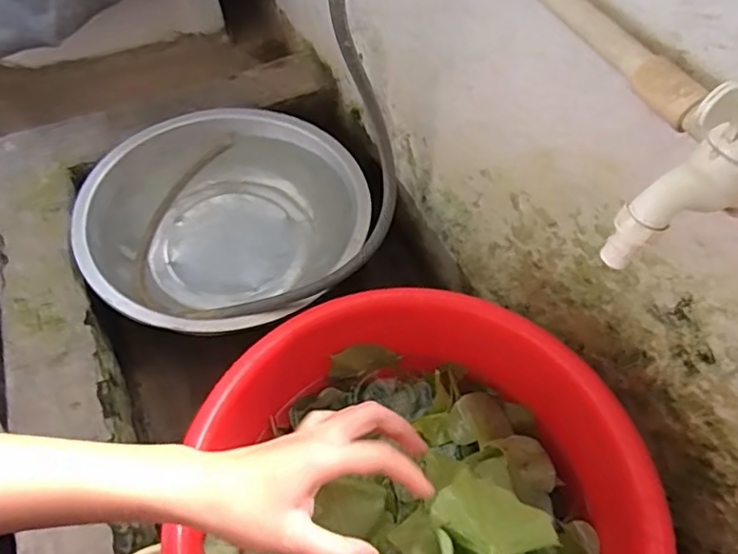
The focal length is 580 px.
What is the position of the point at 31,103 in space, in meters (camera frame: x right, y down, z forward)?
(-0.731, -0.376, 1.255)

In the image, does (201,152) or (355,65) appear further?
(201,152)

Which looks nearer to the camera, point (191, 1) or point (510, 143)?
point (510, 143)

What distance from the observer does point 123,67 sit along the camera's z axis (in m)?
1.280

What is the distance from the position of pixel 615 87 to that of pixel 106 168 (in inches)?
30.32

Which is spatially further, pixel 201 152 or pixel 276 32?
pixel 276 32

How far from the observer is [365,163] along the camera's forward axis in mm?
1073

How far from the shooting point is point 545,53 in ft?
1.607

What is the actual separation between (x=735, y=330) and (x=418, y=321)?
9.40 inches

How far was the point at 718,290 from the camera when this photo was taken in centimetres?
40.8

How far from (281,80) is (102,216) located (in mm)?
409

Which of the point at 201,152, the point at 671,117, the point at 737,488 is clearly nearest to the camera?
the point at 671,117

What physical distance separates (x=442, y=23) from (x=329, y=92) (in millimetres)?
468

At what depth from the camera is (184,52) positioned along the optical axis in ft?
4.315

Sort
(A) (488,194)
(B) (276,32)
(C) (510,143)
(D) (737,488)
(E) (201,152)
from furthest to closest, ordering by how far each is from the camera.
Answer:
1. (B) (276,32)
2. (E) (201,152)
3. (A) (488,194)
4. (C) (510,143)
5. (D) (737,488)

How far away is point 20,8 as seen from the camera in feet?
3.151

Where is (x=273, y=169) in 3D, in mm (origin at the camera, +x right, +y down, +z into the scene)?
(-164, -184, 993)

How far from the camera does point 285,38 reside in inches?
51.95

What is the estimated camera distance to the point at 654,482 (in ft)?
1.378

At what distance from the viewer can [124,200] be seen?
0.928m

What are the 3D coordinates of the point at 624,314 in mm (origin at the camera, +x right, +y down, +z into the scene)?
(228, 34, 517)

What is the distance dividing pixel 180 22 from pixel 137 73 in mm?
153

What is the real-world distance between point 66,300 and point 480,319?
58.8 centimetres
